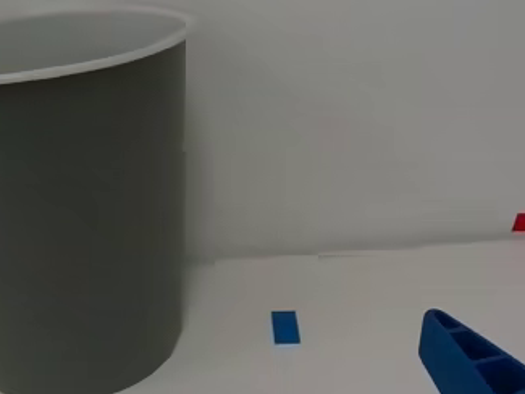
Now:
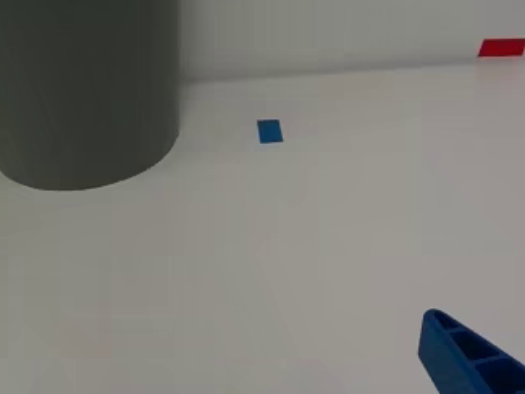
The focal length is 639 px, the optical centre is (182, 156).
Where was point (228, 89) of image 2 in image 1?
[240, 269]
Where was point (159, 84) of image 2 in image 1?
[162, 284]
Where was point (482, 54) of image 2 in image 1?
[516, 228]
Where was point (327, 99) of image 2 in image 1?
[348, 284]
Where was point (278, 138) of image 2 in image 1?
[294, 337]
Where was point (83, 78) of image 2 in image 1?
[76, 287]
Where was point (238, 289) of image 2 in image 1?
out of view
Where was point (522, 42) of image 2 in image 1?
out of view
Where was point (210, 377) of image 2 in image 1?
out of view
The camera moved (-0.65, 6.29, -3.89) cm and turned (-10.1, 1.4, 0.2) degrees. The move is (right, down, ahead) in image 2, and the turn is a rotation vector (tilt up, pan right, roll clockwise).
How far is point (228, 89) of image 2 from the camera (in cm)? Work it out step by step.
In image 1: (240, 269)
Lens distortion: small
With the camera's turn undone = (240, 269) rotated by (10.1, -1.4, -0.2) degrees = (224, 155)
Parallax in y = 155 - 89 = 66 px
Pixels from centre = 155 - 156 = -1 px
Depth = (focal length * move down - pixels from centre * move ahead) / parallax = (639 * 6.29 - (-1) * (-3.89)) / 66 = (4019.31 - 3.89) / 66 = 4015.42 / 66 = 60.8 cm
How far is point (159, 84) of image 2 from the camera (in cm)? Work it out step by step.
In image 1: (162, 284)
Lens distortion: small
With the camera's turn undone = (162, 284) rotated by (10.1, -1.4, -0.2) degrees = (147, 170)
Parallax in y = 170 - 84 = 86 px
Pixels from centre = 170 - 156 = 14 px
Depth = (focal length * move down - pixels from centre * move ahead) / parallax = (639 * 6.29 - 14 * (-3.89)) / 86 = (4019.31 - (-54.46)) / 86 = 4073.77 / 86 = 47.4 cm
